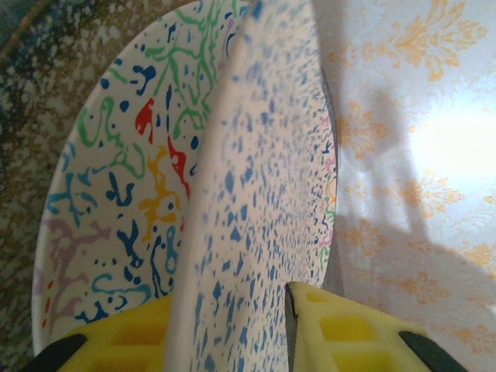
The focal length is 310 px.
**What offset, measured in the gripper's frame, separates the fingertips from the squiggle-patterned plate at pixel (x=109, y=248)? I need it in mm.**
left 48; up 6; forward 16

